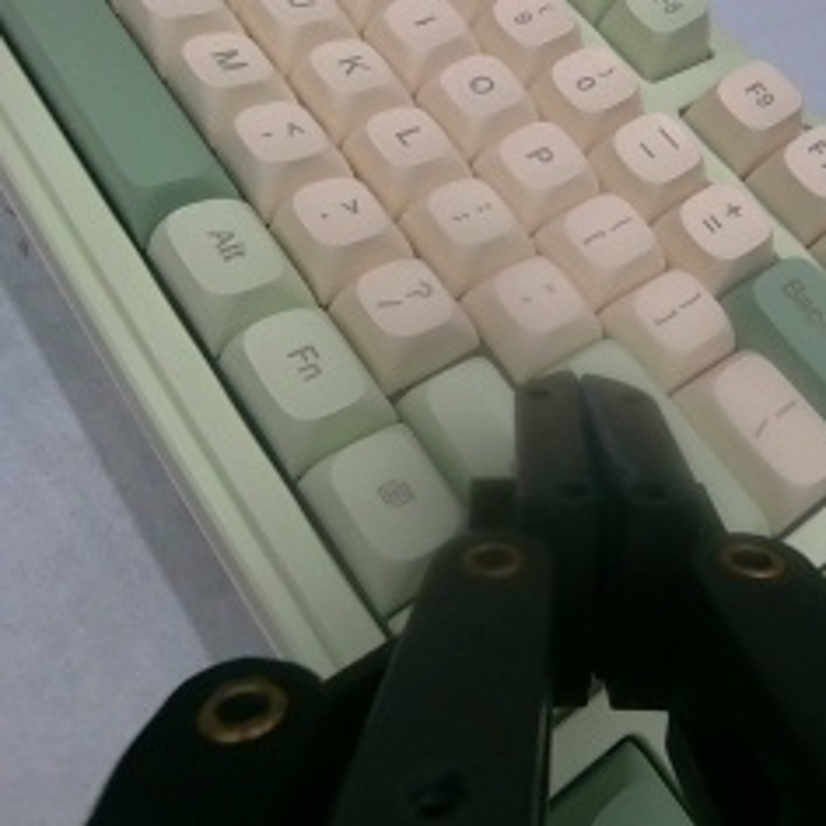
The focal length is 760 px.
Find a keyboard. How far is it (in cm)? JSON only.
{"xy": [379, 208], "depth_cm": 12.4}
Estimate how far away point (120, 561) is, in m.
0.12
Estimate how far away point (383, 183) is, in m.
0.13
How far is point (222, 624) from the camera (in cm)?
11.6
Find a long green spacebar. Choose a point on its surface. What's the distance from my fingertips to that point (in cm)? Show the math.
Where the fingertips would meet: at (576, 464), depth ~ 11.2 cm
Long green spacebar: at (138, 145), depth ~ 12.1 cm
Forward = object depth - fingertip depth = 12.1 - 11.2 = 0.9 cm
Right of the fingertips ~ -6.9 cm
Down from the fingertips ~ -5.0 cm
Straight-line distance = sqrt(forward**2 + right**2 + down**2) = sqrt(0.9**2 + (-6.9)**2 + (-5.0)**2) = 8.6 cm
